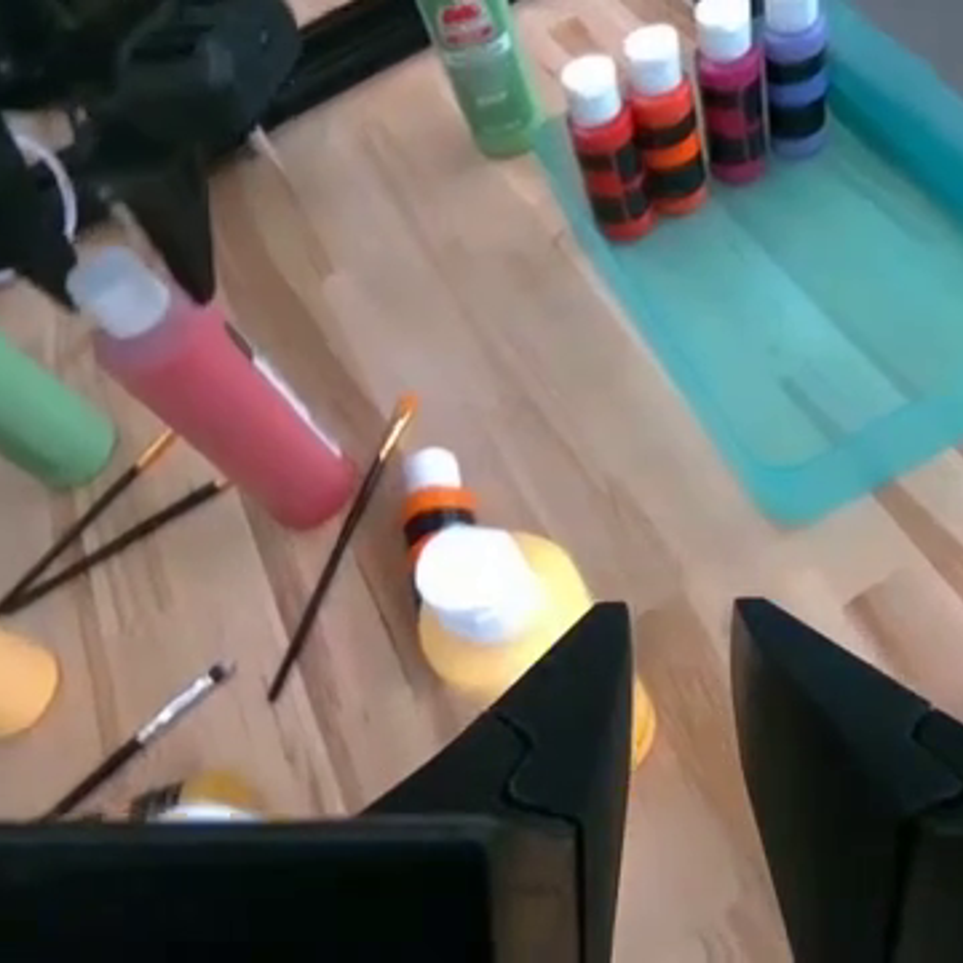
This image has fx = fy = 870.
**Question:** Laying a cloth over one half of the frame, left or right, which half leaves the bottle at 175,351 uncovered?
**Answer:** right

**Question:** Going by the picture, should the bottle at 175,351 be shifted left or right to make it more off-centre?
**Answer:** left

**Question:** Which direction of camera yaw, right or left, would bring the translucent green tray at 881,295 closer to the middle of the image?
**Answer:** right

